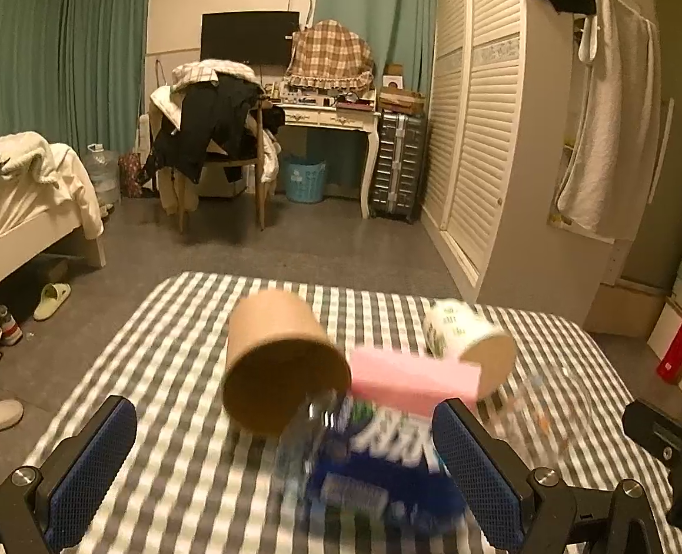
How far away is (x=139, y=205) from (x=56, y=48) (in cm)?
196.7

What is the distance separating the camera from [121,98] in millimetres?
2427

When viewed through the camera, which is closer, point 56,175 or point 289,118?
point 56,175

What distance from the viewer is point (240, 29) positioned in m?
2.136

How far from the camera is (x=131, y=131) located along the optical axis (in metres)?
2.559

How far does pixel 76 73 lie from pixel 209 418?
3640mm

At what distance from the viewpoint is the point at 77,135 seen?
254.0 cm

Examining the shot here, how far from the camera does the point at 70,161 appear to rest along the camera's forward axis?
106.2 centimetres

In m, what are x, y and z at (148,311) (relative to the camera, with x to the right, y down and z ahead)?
(-0.203, 0.035, 0.345)

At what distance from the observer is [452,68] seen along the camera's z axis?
1.827 m

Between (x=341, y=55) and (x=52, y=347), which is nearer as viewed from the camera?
(x=52, y=347)

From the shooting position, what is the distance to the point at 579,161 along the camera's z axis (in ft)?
3.504

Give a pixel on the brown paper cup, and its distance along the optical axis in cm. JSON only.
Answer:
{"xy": [282, 365], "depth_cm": 27.9}

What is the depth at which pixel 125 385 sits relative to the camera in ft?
0.809

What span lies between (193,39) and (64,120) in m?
1.511

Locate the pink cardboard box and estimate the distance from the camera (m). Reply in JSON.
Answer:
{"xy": [415, 383], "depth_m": 0.233}

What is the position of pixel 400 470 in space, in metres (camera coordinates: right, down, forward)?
(0.033, 0.095, 0.162)

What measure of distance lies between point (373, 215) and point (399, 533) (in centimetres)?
232.7
